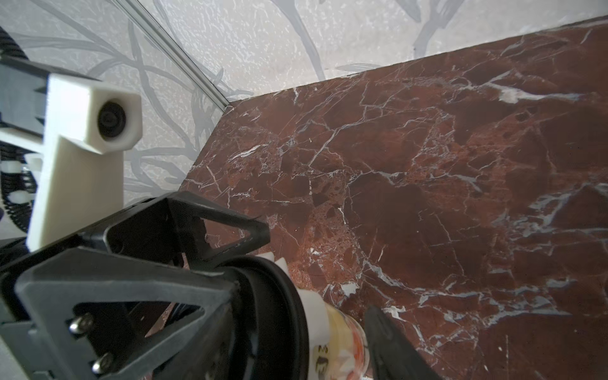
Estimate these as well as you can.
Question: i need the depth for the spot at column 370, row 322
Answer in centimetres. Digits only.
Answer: 9.0

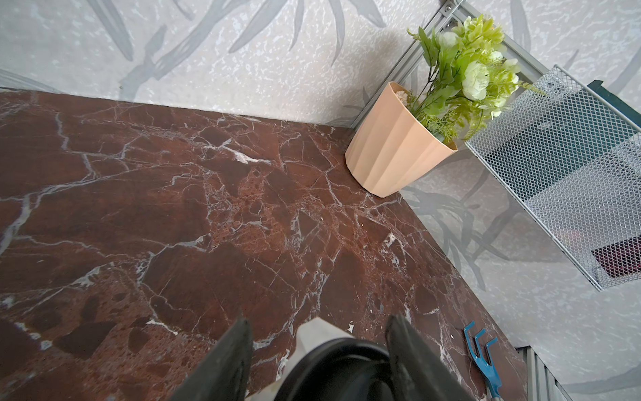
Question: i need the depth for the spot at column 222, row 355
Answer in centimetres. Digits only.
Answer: 7.2

